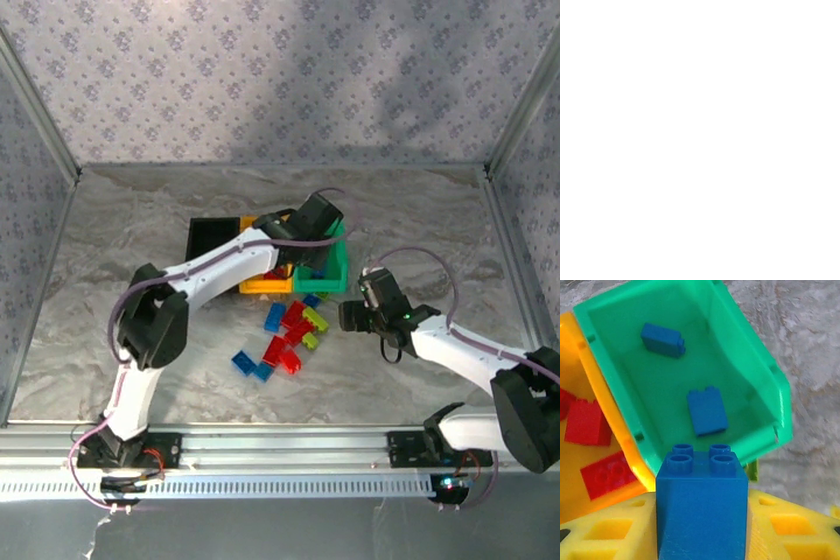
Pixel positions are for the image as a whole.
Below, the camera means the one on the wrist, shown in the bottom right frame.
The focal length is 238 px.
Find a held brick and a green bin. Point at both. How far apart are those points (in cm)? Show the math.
Held brick: at (701, 502), depth ≈ 7.9 cm
Green bin: at (765, 373), depth ≈ 18.2 cm
Gap in the image plane ≈ 8.1 cm
Depth gap = 18.2 − 7.9 = 10.3 cm
Straight-line distance = √(gap in the image plane² + depth gap²) = √(8.1² + 10.3²) = 13.1 cm
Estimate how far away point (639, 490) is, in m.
0.235
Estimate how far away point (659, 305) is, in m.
0.225
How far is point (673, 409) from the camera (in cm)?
25.1
